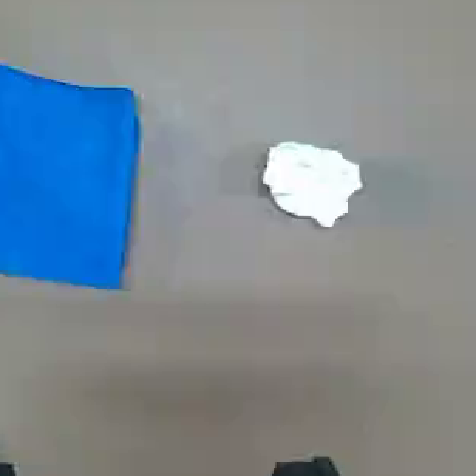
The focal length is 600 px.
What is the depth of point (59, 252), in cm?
56.4
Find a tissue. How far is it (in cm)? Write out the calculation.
Pixel: (312, 184)
Edge pixels: (265, 164), (350, 196)
Span in pixels = sqrt((350 - 265)^2 + (196 - 164)^2) = 91 px
Physical span: about 8.4 cm
Distance from the camera = focal length * physical span / span in pixels = 600 * 8.4 / 91 = 55.4 cm
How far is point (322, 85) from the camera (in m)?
0.556
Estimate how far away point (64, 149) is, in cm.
54.5
